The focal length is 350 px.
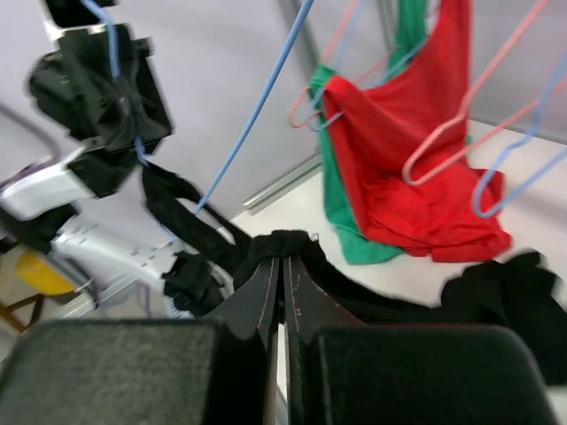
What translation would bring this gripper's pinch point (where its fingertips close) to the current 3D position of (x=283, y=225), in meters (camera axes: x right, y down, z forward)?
(0.000, 0.002, 0.665)

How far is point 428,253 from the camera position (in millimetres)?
604

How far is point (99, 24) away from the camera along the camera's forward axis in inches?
12.49

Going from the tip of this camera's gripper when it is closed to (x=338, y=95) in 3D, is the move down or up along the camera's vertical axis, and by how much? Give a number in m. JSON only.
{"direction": "up", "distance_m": 0.184}

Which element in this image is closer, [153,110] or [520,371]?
[520,371]

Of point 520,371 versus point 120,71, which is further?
point 120,71

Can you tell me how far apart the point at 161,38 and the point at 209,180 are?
33.4 cm

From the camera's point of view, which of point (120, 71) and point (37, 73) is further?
point (37, 73)

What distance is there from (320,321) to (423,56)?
582 mm

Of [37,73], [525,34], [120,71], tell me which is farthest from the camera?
[525,34]

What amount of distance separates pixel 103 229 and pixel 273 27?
22.15 inches

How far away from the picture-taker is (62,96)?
13.52 inches

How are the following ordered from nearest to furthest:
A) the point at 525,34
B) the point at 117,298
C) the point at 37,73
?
the point at 37,73 < the point at 525,34 < the point at 117,298

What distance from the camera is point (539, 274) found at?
0.453 meters

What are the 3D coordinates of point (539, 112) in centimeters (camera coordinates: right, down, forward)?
(51.5, -21.1, 69.3)

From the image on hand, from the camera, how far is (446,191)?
2.040 feet

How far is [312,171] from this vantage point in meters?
0.916

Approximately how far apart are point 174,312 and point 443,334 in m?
0.762

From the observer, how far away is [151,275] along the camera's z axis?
589 mm

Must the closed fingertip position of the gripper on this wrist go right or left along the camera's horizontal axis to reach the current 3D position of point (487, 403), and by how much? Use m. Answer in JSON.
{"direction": "right", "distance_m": 0.019}

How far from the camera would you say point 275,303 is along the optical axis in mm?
100

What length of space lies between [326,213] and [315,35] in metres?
0.469

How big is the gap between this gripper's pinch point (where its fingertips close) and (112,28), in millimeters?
278

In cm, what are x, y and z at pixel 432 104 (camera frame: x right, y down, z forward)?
(25.4, -19.4, 58.8)

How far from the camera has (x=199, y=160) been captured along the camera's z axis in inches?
33.45

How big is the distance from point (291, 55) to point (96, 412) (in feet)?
2.919

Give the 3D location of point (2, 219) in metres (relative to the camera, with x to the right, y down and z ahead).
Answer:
(-0.423, 0.003, 0.513)
